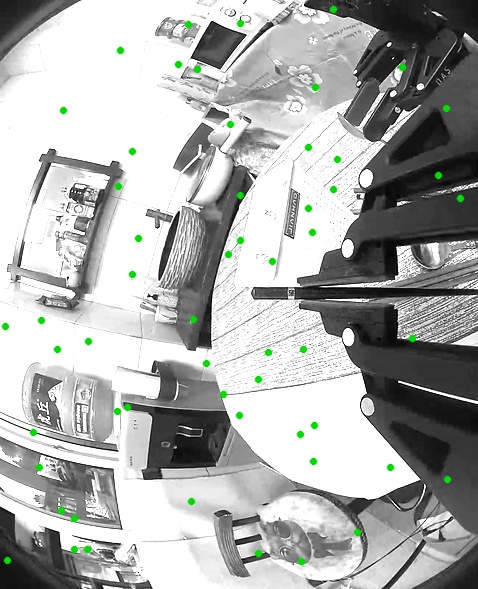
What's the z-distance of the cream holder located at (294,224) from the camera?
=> 20.5 cm
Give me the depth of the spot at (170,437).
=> 64.8 cm
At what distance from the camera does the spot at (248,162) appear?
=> 82.9 cm
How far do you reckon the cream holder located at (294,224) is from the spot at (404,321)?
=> 16.4 cm
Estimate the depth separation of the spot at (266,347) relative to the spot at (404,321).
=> 21.2 cm
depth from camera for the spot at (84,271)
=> 94.3 cm
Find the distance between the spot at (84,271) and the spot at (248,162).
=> 95.3 cm
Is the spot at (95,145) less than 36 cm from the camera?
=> Nope
